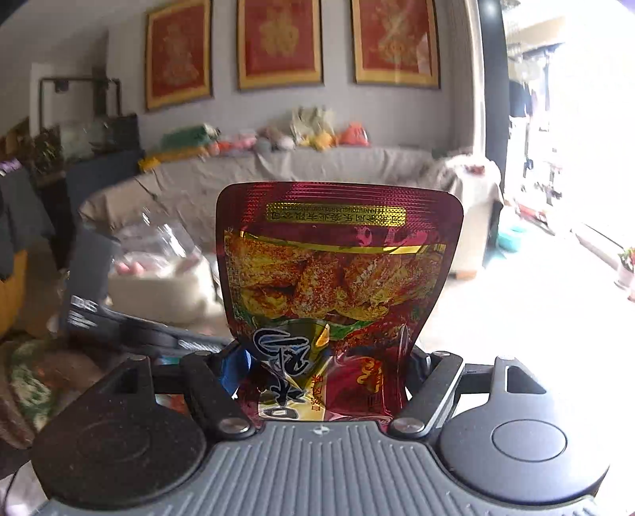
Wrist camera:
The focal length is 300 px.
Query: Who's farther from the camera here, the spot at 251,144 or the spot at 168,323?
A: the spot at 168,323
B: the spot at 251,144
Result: B: the spot at 251,144
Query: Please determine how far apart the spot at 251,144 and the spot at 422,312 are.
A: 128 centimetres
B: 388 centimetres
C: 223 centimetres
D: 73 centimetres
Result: C: 223 centimetres
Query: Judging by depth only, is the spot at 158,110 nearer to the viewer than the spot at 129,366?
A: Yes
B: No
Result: B: No
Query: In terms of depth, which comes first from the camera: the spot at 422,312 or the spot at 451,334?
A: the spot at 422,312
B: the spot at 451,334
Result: A: the spot at 422,312
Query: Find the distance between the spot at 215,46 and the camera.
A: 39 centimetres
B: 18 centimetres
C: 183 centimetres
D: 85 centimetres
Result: C: 183 centimetres
